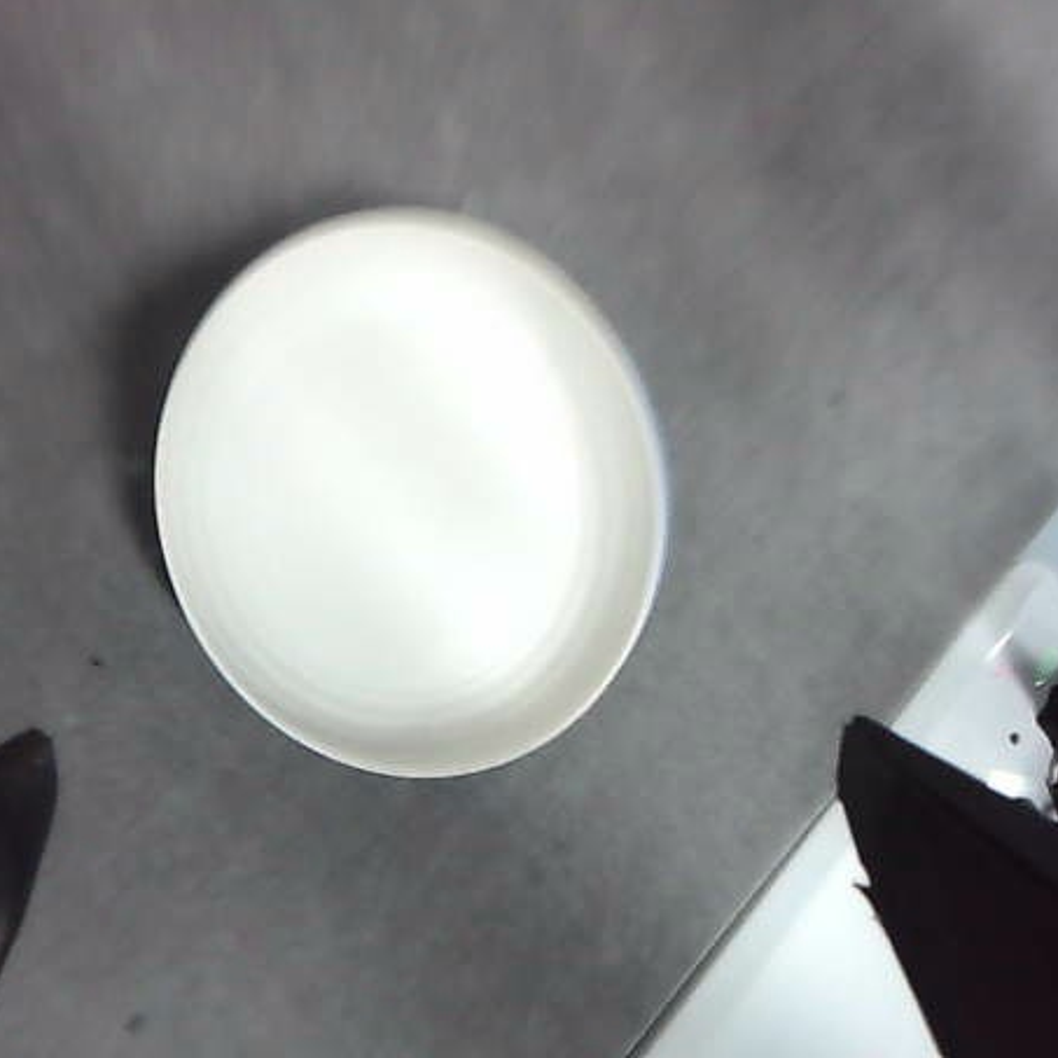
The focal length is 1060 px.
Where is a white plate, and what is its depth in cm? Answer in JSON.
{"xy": [414, 491], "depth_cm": 40.7}
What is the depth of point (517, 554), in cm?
42.2
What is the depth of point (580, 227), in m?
0.46
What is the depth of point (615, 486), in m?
0.43
